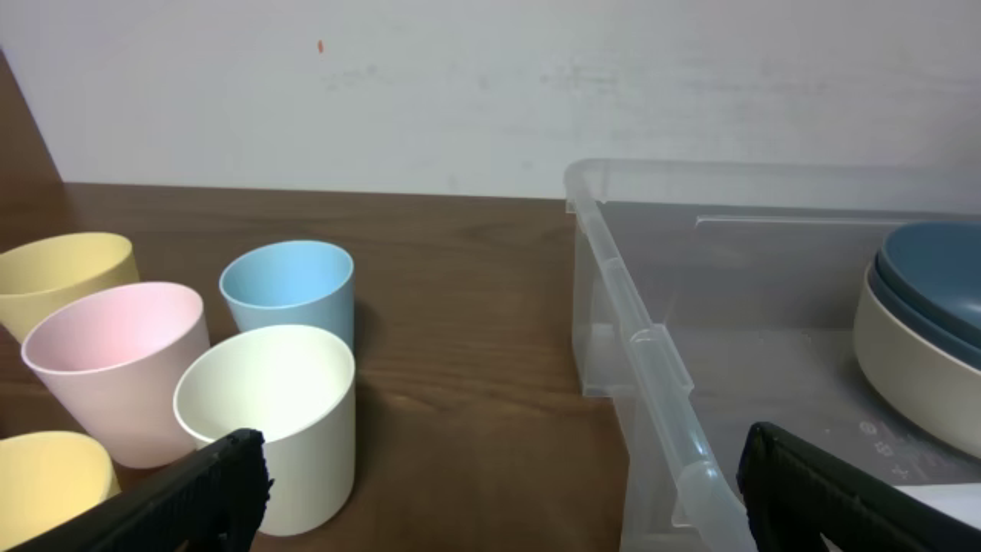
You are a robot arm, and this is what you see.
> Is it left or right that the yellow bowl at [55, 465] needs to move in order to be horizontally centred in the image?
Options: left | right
right
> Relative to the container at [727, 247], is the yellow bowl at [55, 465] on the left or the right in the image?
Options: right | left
left
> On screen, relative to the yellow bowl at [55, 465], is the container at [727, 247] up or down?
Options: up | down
up
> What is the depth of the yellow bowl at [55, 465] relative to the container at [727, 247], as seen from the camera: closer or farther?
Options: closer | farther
closer
